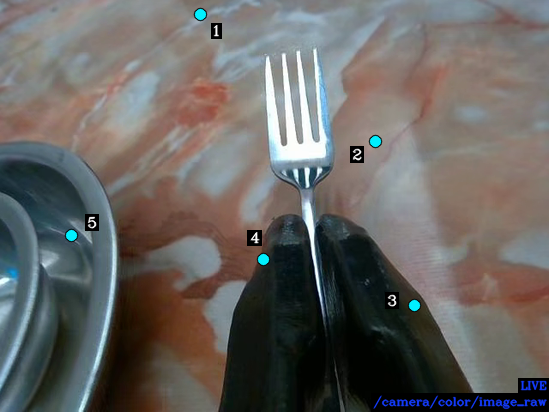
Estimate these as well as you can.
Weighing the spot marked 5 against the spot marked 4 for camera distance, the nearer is the spot marked 4.
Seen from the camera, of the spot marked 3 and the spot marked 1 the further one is the spot marked 1.
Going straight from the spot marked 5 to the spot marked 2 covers 13.8cm.
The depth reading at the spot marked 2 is 16.0cm.
